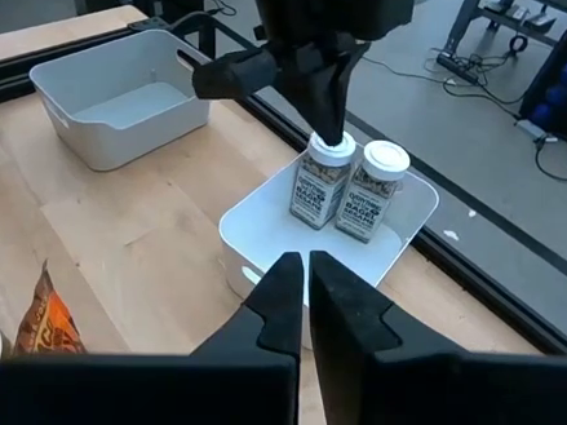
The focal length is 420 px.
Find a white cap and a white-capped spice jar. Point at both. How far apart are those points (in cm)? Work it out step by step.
White cap: at (385, 155), depth: about 39.6 cm
White-capped spice jar: at (373, 185), depth: about 40.5 cm
Difference across the image: about 2.9 cm
Depth difference = 40.5 - 39.6 = 0.9 cm
Straight-line distance = sqrt(difference across the image^2 + depth difference^2) = sqrt(2.9^2 + 0.9^2) = 3.0 cm
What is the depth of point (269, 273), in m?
0.089
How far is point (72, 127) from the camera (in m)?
0.459
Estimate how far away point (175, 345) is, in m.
0.368
